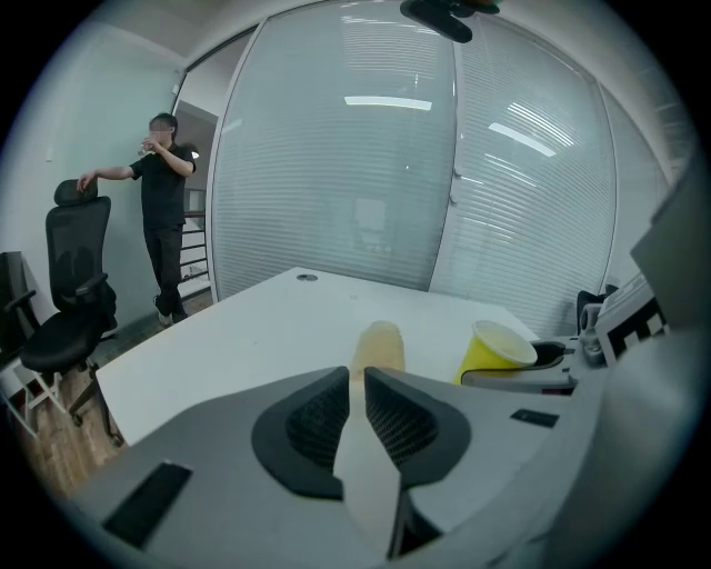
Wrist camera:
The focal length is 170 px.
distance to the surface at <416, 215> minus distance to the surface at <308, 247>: -4.2 inches.
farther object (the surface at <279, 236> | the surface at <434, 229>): The surface at <279, 236>.
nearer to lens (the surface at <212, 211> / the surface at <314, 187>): The surface at <314, 187>.
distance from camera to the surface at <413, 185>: 19.8 inches.
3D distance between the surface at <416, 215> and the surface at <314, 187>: 14.9 inches.
